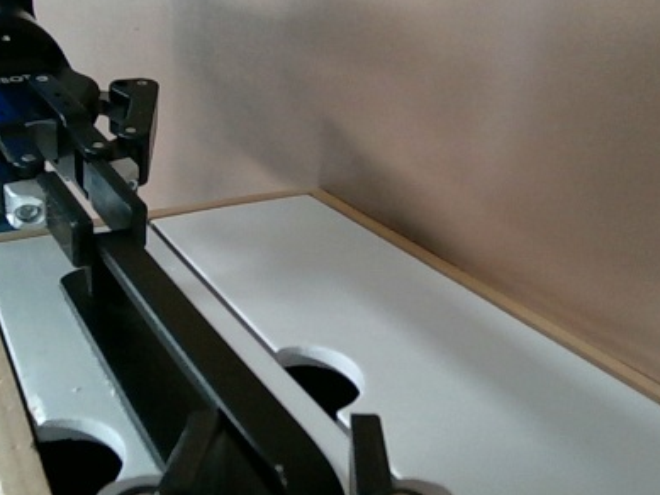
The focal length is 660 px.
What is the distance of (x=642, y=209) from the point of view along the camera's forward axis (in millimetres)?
221

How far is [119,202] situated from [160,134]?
0.401 m

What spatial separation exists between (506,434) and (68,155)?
202mm

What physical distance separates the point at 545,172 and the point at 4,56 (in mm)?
242

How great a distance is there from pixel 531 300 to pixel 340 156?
0.485ft

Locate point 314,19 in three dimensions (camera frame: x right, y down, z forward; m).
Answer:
(-0.009, -0.131, 0.369)

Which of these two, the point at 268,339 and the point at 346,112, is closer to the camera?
the point at 268,339

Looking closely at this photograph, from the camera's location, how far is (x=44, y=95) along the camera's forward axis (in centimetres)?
28.3

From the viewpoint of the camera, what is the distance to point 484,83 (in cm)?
27.1

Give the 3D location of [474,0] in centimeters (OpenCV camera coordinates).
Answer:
(6.0, -10.3, 26.6)

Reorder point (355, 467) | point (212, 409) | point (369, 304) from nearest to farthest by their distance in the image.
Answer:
point (355, 467) < point (212, 409) < point (369, 304)

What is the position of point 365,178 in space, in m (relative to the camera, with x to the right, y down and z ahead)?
(0.019, -0.038, 0.357)

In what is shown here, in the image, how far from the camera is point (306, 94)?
392 mm

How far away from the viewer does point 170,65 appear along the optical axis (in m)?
0.572

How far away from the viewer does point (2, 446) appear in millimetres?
188

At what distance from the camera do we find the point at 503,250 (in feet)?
0.918

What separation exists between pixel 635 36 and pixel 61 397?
0.219 m

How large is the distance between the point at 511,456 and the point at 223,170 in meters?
0.374

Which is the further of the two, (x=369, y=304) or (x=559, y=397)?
(x=369, y=304)

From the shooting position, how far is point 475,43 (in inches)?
10.63

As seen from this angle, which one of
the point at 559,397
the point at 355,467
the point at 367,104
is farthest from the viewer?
the point at 367,104

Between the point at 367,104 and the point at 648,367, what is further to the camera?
the point at 367,104

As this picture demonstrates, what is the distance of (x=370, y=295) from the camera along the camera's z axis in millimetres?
276
